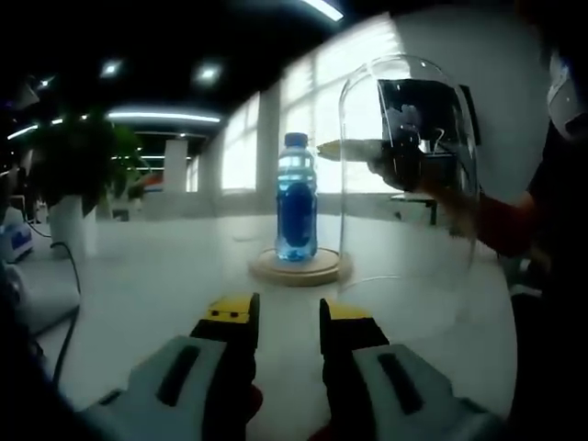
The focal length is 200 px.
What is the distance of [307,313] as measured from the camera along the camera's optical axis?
19.9 cm

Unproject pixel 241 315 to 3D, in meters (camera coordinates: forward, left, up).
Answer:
(0.087, 0.030, -0.052)

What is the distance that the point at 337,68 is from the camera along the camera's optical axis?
1.55 metres

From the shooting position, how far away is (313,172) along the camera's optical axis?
309 millimetres

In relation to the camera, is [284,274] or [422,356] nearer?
[422,356]

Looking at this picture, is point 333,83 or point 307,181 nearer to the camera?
point 307,181

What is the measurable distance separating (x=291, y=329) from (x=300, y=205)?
186 mm

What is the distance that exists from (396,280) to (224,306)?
0.857ft

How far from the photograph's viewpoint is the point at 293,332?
6.51 inches

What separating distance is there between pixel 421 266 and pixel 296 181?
0.903ft

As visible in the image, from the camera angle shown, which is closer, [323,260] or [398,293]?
[398,293]

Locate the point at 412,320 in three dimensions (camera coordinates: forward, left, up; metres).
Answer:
(0.161, -0.121, -0.113)

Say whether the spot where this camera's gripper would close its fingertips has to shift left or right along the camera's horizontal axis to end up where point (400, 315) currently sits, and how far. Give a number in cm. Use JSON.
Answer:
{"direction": "right", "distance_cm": 11.5}

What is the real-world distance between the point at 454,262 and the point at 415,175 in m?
0.19

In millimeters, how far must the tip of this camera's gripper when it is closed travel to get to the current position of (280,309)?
106

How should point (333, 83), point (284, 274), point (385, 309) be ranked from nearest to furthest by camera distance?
point (385, 309), point (284, 274), point (333, 83)

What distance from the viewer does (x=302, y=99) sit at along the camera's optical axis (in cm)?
197.6

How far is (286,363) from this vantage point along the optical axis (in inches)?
4.80

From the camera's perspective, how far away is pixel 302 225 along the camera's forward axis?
31.0 cm

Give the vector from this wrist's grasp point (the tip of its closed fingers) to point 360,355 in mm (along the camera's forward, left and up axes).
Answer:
(-72, -24, 2)

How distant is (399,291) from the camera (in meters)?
0.23

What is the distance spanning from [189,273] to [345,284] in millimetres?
272

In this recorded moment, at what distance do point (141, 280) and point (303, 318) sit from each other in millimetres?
284

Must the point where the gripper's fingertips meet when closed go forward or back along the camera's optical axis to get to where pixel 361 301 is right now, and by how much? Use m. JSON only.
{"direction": "forward", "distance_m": 0.094}

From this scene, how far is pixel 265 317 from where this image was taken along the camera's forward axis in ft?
0.62

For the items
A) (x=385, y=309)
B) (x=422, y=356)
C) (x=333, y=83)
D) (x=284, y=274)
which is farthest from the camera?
(x=333, y=83)

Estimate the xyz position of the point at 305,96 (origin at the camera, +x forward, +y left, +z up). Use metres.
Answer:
(1.936, -0.070, 1.362)
